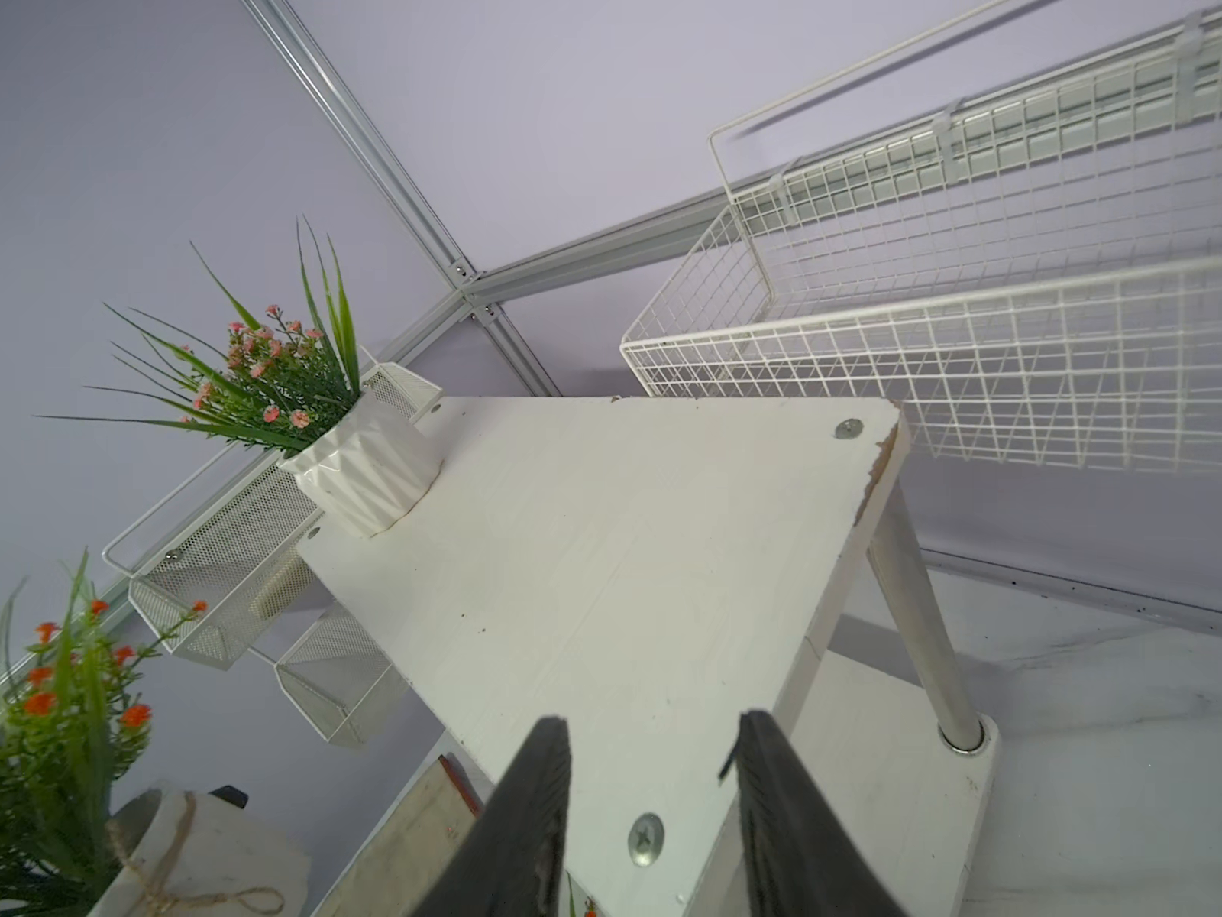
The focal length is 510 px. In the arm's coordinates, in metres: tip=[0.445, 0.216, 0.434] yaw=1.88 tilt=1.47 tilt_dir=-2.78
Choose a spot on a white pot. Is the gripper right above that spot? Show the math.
White pot: at (368, 469)
Spot straight below the gripper: (774, 881)
Gap right in the image ≈ -0.245 m
Gap up in the image ≈ 0.259 m
Image right, in the arm's axes = (cos(yaw), sin(yaw)) = (cos(1.88), sin(1.88)) = (-0.304, 0.953)
Image up, in the arm's axes = (-sin(yaw), cos(yaw)) = (-0.953, -0.304)
Move = gap right × image right + gap up × image up = -0.245 × (-0.304, 0.953) + 0.259 × (-0.953, -0.304) = (-0.172, -0.312) m
Goal = tip + move = (0.445, 0.216) + (-0.172, -0.312) = (0.273, -0.096) m
Distance to move = √((-0.172)² + (-0.312)²) = 0.356 m
Lined up (within 0.02 m)? 0.356 ≥ 0.02, so no
